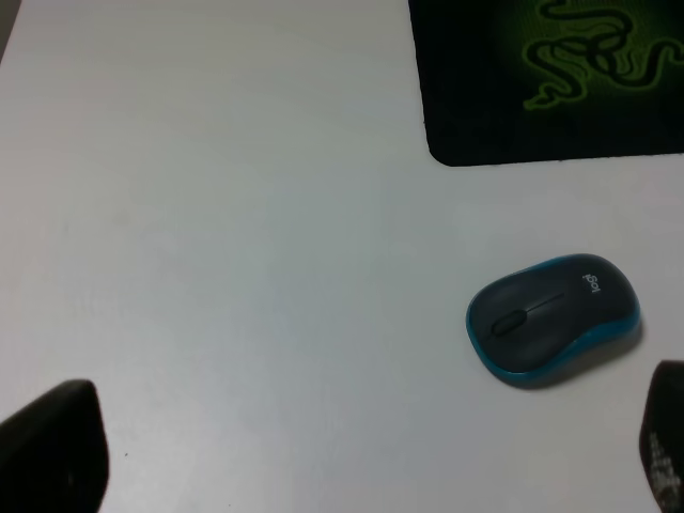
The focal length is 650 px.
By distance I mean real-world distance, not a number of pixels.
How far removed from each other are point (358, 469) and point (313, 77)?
0.960ft

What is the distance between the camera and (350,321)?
1.269 ft

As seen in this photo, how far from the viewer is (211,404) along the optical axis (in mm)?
364

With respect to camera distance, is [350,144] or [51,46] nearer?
[350,144]

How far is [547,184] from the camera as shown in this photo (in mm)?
435

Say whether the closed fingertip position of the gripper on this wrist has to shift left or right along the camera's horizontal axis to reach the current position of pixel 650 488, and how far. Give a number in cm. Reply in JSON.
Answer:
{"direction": "right", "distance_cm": 4.1}

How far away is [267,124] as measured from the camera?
1.541 feet

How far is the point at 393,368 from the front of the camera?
1.217 ft

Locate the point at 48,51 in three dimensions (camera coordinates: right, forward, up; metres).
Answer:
(-0.235, 0.513, 0.164)

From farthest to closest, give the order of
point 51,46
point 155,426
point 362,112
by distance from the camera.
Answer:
point 51,46, point 362,112, point 155,426

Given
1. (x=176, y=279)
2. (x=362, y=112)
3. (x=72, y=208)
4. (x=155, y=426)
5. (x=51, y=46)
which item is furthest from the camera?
(x=51, y=46)

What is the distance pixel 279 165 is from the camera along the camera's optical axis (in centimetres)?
45.0

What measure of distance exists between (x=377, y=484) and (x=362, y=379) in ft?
0.19

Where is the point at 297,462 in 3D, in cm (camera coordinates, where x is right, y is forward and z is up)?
(-2.7, 34.6, -10.7)

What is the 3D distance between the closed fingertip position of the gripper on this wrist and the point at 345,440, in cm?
23.7

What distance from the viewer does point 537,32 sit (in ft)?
1.67

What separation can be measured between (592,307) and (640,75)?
22.9 centimetres

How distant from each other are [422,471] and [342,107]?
26.4 centimetres

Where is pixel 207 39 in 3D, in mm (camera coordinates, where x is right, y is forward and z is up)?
(-111, 517, 176)

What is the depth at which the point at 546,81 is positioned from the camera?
48.2cm

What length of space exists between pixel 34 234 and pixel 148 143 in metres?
0.10

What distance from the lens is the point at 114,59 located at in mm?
507

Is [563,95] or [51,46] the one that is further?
[51,46]

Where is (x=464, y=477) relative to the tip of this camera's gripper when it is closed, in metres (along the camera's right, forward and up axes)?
(0.057, 0.216, -0.083)

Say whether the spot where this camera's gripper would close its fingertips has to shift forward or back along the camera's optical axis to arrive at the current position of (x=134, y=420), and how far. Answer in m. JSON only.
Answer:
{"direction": "back", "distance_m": 0.021}

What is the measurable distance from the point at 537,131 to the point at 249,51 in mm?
228

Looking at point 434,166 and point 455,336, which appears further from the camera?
point 434,166
